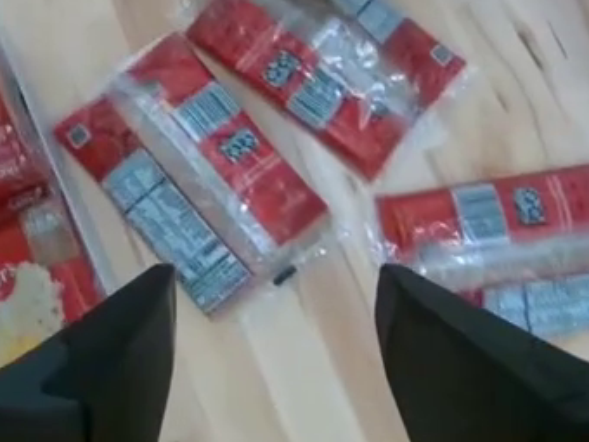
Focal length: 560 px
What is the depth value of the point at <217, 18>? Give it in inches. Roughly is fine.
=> 15 in
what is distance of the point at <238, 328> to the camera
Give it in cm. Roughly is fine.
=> 36 cm
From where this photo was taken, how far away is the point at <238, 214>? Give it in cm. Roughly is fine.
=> 35 cm
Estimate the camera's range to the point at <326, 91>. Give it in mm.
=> 371 mm
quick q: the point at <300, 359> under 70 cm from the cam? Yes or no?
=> Yes
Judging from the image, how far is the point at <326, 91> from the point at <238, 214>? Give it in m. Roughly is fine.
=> 0.10 m
